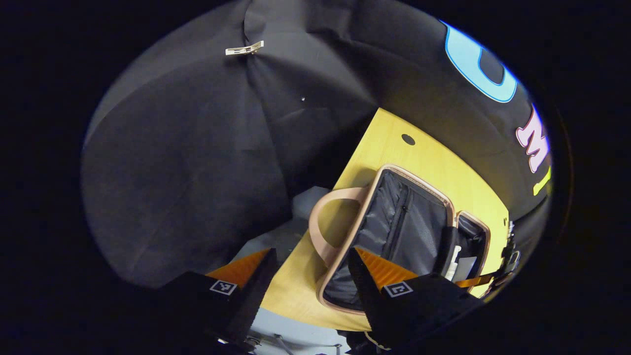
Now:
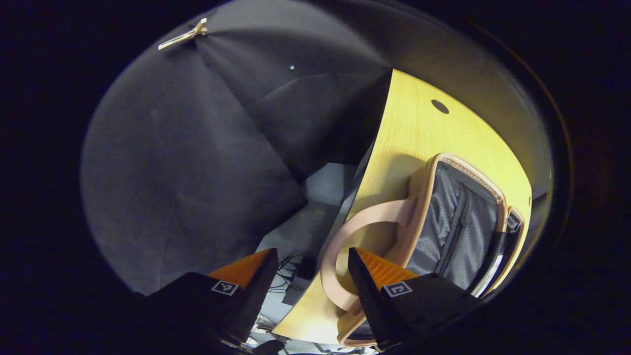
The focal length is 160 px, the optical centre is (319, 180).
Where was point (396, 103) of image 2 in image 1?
[371, 135]
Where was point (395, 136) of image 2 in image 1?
[364, 156]
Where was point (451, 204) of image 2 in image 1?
[395, 196]
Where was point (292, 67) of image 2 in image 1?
[303, 98]
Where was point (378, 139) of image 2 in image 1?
[352, 158]
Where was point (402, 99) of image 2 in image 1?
[377, 130]
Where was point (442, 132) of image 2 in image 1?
[404, 157]
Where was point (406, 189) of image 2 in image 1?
[367, 189]
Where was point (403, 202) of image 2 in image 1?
[361, 188]
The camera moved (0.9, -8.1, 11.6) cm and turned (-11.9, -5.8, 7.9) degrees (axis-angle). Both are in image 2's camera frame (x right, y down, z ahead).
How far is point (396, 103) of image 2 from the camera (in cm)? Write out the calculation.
Same point in image 1: (371, 135)
Lens distortion: too large to triangulate
Depth by eye ≈ 27.5 cm
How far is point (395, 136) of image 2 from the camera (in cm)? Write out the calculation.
Same point in image 1: (364, 156)
Lens distortion: too large to triangulate
Depth by eye ≈ 24.6 cm
